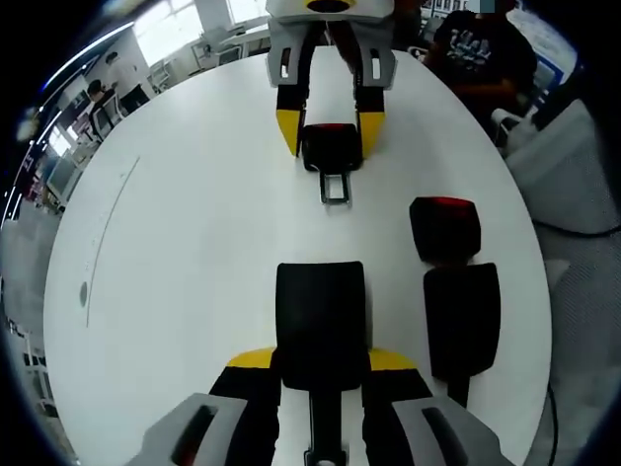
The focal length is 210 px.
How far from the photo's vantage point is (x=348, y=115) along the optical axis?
219mm

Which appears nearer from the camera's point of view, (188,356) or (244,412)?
(244,412)

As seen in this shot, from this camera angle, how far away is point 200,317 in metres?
0.136

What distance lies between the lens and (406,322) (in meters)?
0.120

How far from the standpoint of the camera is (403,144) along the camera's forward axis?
0.190 m

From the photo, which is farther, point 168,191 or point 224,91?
point 224,91

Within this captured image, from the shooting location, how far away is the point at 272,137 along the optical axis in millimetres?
212

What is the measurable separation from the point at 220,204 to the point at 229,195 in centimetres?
1.2

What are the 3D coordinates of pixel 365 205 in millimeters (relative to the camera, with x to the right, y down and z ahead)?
(43, -22, 161)

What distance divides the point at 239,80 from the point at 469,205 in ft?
1.457

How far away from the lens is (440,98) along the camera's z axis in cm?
24.0

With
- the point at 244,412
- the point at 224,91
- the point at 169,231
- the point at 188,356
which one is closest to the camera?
the point at 244,412

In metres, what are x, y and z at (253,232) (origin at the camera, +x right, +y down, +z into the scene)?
(-0.045, -0.001, 0.162)

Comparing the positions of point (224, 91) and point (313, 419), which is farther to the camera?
point (224, 91)

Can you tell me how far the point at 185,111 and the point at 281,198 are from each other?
33.4 cm

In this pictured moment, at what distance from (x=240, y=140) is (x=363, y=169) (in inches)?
5.67

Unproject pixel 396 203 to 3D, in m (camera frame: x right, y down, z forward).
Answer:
(0.069, -0.024, 0.159)

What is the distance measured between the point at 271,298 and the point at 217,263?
0.179 feet

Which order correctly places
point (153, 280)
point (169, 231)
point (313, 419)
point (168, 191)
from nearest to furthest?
point (313, 419) < point (153, 280) < point (169, 231) < point (168, 191)

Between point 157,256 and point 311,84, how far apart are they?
1.028 ft

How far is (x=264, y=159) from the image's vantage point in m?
0.197

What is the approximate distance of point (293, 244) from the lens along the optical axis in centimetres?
15.3

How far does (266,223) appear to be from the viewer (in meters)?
0.164
